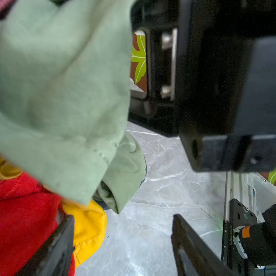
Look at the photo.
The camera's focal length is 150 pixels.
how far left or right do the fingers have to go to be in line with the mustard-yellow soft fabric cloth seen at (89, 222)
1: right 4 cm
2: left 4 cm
2: left 4 cm

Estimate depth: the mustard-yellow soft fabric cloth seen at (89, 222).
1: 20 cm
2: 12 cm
1: 20 cm

